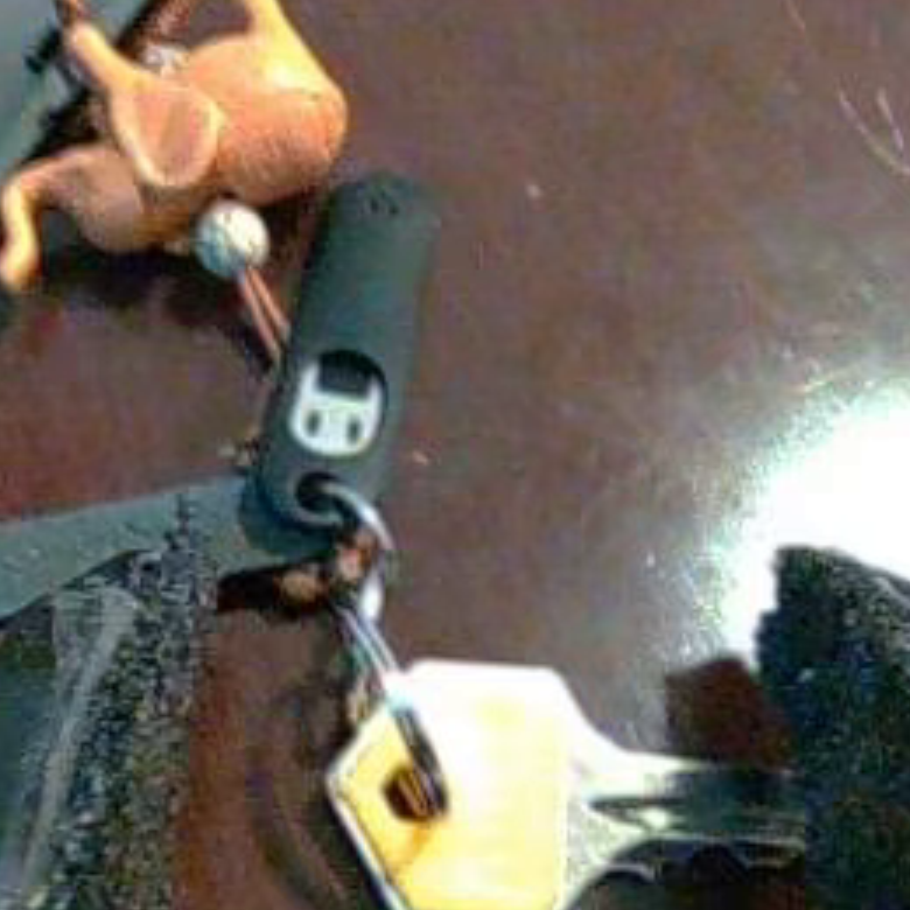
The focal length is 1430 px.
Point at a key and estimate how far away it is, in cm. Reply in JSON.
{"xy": [554, 806], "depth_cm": 11.2}
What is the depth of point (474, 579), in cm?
12.7
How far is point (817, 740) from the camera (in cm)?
9.8
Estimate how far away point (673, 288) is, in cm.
14.6
